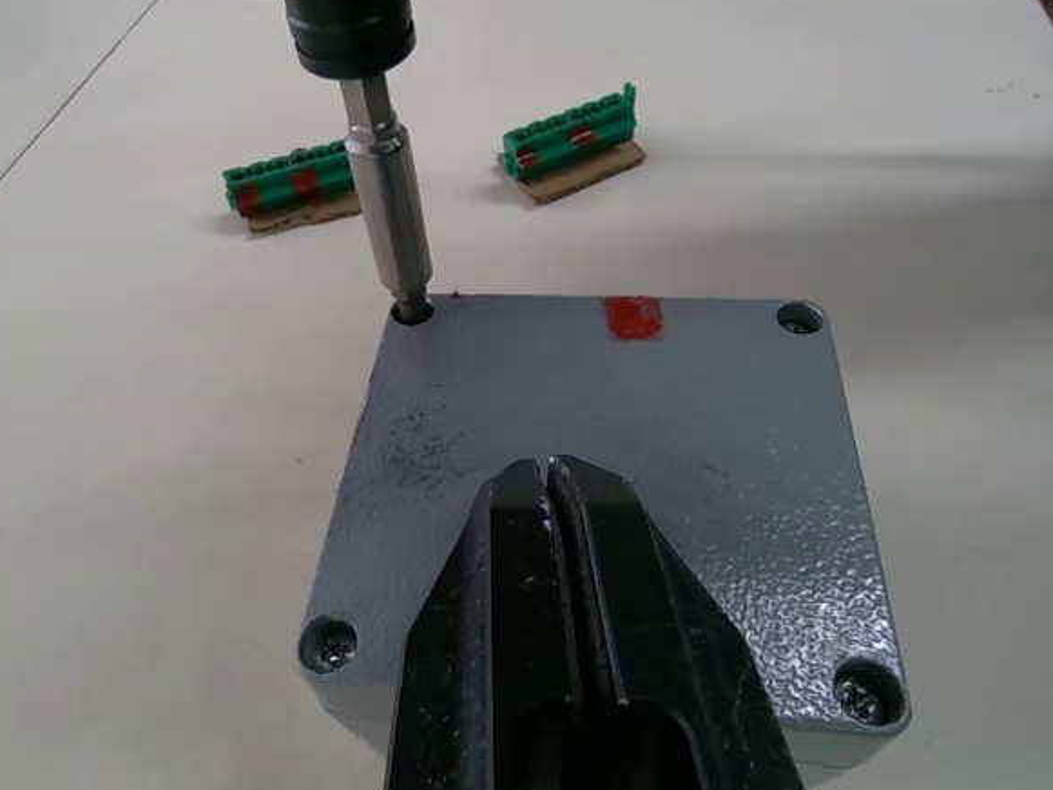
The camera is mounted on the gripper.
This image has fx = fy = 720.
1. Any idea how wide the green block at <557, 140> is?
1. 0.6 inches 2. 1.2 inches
1
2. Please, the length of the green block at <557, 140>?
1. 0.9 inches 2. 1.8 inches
2
